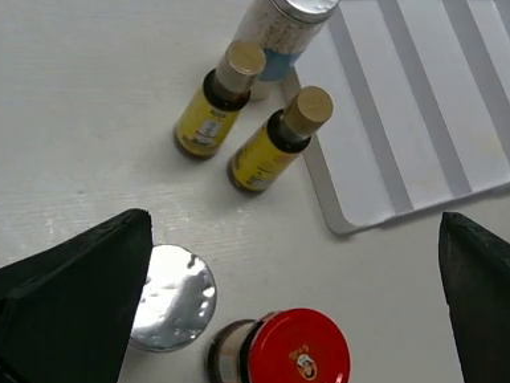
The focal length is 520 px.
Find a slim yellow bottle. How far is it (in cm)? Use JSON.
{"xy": [207, 119], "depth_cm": 40.1}
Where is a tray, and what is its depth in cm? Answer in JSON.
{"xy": [433, 69], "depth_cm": 62.6}
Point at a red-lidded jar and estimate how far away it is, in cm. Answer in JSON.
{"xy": [281, 363], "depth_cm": 30.9}
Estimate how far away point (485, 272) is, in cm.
10.7
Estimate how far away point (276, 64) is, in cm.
45.3
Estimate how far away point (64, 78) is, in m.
0.446
